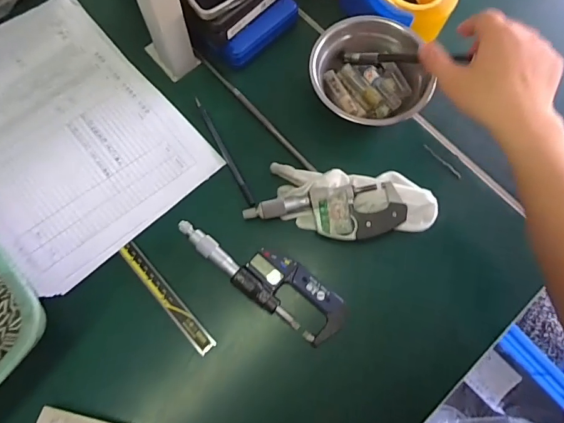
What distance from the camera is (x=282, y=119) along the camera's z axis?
1.534 feet

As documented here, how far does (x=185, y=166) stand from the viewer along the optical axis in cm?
43.6

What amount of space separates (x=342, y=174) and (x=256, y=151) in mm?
97

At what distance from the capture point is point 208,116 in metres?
0.460

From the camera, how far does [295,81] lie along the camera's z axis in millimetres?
489

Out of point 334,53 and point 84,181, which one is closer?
point 84,181

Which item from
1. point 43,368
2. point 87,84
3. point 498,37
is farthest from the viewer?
point 87,84

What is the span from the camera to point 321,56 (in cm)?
43.7

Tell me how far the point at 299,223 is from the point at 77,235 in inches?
8.69

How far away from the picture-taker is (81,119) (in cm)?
44.3

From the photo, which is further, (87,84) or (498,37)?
(87,84)

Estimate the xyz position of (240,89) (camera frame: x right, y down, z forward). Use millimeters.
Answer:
(-46, -138, 463)

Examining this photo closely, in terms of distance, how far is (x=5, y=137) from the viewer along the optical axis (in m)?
0.432

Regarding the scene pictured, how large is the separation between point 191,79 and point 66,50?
0.486ft

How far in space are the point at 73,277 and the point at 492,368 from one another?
0.689 m

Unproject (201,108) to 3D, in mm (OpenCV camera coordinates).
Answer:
(-90, -116, 462)

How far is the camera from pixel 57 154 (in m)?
0.423

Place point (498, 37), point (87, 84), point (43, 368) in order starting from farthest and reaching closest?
point (87, 84) > point (43, 368) > point (498, 37)

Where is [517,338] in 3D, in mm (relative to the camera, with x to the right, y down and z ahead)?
(407, 219, 710)

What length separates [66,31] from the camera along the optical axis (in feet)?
1.573

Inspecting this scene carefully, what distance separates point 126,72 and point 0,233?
21.5 centimetres

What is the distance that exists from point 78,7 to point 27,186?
0.234 meters

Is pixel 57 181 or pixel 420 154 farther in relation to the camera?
pixel 420 154
